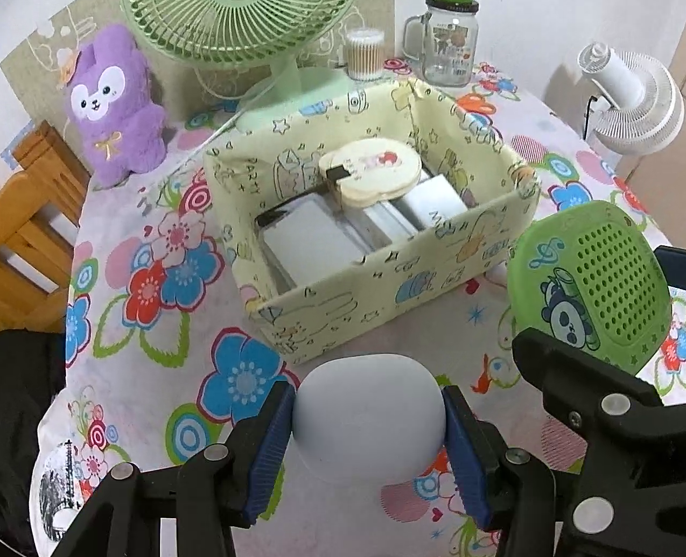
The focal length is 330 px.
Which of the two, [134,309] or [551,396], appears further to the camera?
[134,309]

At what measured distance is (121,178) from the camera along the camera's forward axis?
38.1 cm

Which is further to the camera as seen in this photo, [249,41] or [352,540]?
[249,41]

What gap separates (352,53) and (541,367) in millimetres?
481

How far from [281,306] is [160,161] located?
36.8cm

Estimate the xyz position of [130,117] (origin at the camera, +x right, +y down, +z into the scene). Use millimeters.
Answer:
(-275, -211, 323)

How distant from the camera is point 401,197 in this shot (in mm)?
246

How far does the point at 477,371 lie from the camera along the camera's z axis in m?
0.223

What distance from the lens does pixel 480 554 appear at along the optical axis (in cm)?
15.5

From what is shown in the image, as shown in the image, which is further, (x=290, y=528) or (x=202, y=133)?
(x=202, y=133)

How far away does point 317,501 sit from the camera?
189 mm

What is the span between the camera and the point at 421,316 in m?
0.249

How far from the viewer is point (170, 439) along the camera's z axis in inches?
8.55

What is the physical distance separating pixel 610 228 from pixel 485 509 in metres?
0.123

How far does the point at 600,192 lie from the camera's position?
0.981ft

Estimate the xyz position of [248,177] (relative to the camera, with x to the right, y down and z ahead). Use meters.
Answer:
(-0.079, -0.084, 0.258)

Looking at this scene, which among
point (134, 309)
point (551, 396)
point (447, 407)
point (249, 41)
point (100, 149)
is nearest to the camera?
point (551, 396)

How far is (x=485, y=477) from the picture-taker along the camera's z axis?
6.2cm

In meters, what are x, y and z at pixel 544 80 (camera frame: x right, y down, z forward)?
(0.485, -0.508, 0.602)

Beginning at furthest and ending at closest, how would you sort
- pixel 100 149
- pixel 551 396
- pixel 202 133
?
pixel 202 133 > pixel 100 149 > pixel 551 396

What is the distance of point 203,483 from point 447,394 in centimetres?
8.2

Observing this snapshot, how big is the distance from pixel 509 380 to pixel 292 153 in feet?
0.808

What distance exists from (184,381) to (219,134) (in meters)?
0.328
